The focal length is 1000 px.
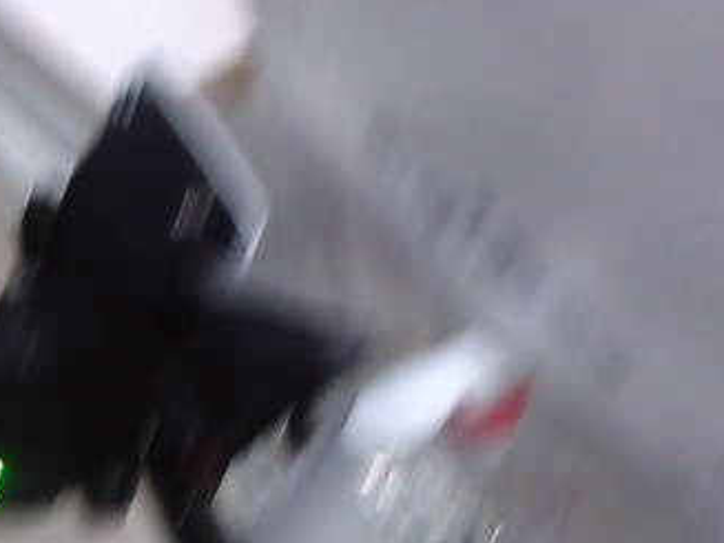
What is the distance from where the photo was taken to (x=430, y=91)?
8.51 inches

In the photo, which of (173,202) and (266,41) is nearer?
(173,202)

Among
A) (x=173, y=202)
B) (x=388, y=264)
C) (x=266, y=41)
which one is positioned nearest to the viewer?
(x=173, y=202)

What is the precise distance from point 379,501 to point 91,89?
9.20 inches

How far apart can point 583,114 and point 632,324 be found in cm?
5.1

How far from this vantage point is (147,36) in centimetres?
44.1

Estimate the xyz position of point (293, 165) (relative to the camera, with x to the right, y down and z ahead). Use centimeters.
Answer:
(-2.1, -3.3, 30.6)

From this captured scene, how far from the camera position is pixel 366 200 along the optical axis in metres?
0.277

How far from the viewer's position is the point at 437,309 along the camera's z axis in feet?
0.952

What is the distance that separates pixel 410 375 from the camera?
0.272 meters

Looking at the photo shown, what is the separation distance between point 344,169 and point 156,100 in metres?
0.055

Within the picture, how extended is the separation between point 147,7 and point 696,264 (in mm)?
336

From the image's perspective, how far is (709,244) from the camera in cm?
17.5

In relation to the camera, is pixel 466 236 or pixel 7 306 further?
pixel 7 306

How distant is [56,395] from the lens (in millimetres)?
266

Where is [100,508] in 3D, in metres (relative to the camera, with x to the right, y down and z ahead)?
(-0.072, 0.065, 0.275)

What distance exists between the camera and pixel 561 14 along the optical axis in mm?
169

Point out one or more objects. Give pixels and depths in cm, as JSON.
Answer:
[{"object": "mug", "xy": [406, 524], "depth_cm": 29.1}]
